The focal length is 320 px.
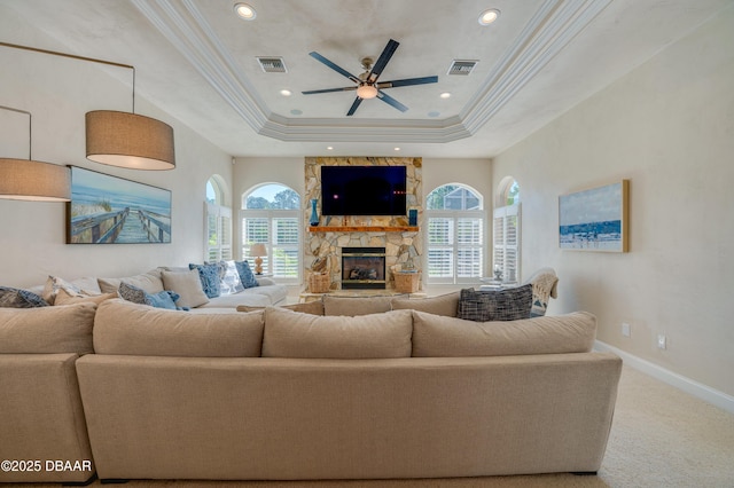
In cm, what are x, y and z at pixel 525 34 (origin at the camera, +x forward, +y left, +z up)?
(297, -147, 194)

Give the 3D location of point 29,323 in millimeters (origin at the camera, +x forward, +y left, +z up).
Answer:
(1514, 1597, -377)

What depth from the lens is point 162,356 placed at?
1.52 m

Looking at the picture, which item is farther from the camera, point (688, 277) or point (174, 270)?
point (174, 270)

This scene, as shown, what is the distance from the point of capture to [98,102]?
313 cm

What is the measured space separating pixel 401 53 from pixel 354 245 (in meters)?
3.86

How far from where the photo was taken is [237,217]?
6598 mm

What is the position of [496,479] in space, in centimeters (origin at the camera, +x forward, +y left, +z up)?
(168, -68, -123)

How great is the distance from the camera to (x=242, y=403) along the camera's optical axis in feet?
4.90

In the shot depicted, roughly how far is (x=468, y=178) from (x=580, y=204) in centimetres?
297

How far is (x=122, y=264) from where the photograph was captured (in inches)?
139

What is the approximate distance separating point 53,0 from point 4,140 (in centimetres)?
107

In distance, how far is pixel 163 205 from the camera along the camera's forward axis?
416cm

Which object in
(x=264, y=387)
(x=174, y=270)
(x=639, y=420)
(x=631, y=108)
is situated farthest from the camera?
(x=174, y=270)

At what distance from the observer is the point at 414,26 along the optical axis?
2928mm

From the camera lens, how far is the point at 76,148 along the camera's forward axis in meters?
2.94

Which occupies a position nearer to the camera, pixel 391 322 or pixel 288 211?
pixel 391 322

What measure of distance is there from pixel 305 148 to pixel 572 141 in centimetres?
415

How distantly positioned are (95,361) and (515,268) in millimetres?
5701

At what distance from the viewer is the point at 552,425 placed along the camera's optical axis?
158 cm

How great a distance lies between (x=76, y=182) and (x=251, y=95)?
2207 millimetres

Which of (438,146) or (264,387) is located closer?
(264,387)

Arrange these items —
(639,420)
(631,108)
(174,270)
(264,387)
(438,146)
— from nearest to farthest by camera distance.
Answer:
1. (264,387)
2. (639,420)
3. (631,108)
4. (174,270)
5. (438,146)
